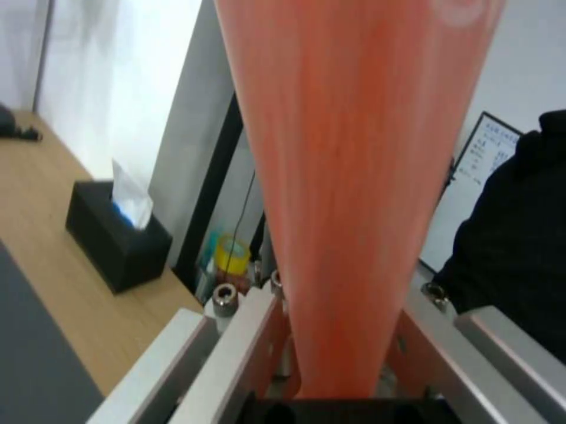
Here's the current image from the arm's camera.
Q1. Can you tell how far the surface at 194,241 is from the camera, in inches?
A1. 35.1 inches

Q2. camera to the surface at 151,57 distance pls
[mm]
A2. 716 millimeters

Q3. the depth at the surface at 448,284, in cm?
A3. 73.0 centimeters

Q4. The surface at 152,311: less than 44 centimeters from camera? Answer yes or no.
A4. No

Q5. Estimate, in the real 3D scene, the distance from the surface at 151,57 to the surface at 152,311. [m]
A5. 0.469 meters

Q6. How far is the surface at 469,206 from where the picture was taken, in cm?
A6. 219.4 centimeters

